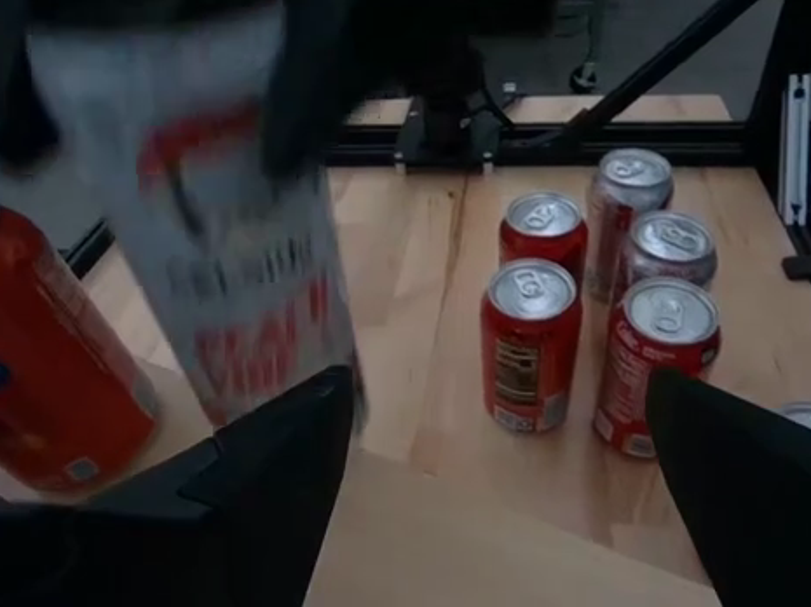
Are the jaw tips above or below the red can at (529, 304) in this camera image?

below

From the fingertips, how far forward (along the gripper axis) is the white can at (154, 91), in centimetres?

2 cm

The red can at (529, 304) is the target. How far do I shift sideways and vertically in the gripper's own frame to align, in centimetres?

right: 3 cm, down: 7 cm

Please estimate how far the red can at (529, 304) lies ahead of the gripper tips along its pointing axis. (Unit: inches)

9 in

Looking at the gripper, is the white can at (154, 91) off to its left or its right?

left

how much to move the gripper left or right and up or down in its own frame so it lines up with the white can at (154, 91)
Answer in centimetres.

left: 7 cm, up: 6 cm

